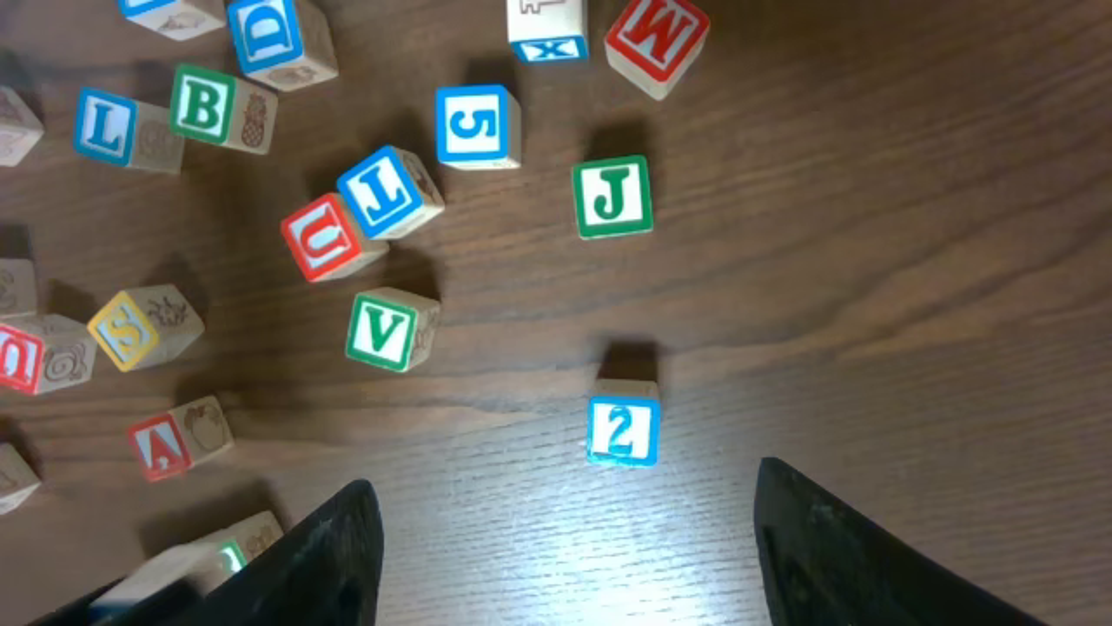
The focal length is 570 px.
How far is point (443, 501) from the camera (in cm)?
28.8
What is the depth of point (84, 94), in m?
0.255
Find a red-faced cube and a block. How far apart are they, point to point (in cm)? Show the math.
Red-faced cube: at (334, 251), depth: about 24.6 cm
Block: at (145, 327), depth: about 26.6 cm
Gap in the image plane: about 10.4 cm
Depth gap = 26.6 - 24.6 = 2.0 cm
Total distance = sqrt(gap in the image plane^2 + depth gap^2) = sqrt(10.4^2 + 2.0^2) = 10.6 cm
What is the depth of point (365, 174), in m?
0.240
